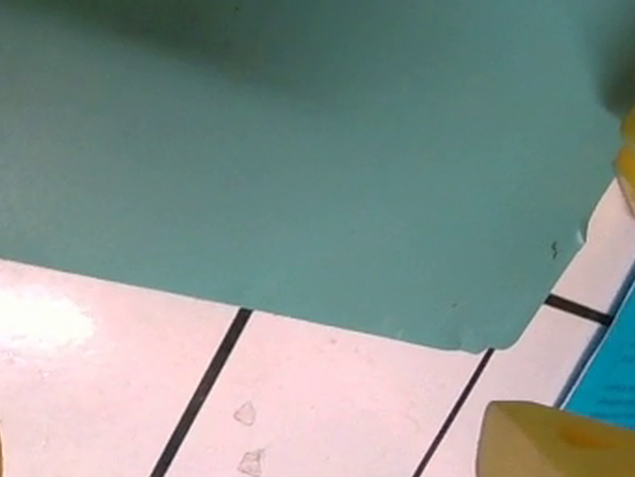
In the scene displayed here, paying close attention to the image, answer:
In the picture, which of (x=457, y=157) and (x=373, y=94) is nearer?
(x=373, y=94)

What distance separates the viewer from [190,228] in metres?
0.14

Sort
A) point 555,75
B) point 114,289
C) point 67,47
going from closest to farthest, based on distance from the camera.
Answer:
point 67,47 → point 114,289 → point 555,75

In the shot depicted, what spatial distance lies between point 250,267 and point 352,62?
0.04 metres

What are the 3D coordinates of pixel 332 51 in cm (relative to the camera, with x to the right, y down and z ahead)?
(0.3, -3.5, 13.7)

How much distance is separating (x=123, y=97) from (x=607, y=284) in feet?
0.64

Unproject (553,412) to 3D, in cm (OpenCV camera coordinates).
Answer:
(2.7, 2.0, 9.2)

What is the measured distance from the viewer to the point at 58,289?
12.6 centimetres

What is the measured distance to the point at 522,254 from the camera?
209mm

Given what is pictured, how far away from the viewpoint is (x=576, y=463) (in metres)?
0.08

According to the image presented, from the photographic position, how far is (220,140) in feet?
0.43

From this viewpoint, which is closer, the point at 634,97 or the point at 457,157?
the point at 457,157

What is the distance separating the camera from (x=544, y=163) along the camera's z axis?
19.5 centimetres

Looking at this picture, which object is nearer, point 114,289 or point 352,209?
point 114,289

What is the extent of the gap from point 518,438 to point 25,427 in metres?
0.09

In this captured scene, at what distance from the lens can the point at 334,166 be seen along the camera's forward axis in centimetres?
15.1

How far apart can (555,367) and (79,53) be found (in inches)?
8.11

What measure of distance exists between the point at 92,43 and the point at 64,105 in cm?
1.0

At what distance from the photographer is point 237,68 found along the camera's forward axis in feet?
0.41

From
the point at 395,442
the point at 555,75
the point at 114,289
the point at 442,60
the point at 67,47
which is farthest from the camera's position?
the point at 395,442

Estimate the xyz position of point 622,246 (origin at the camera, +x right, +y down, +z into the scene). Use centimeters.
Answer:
(9.8, 0.2, 25.3)

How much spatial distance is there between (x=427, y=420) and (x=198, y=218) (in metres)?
0.12

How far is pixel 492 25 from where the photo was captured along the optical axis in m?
0.16
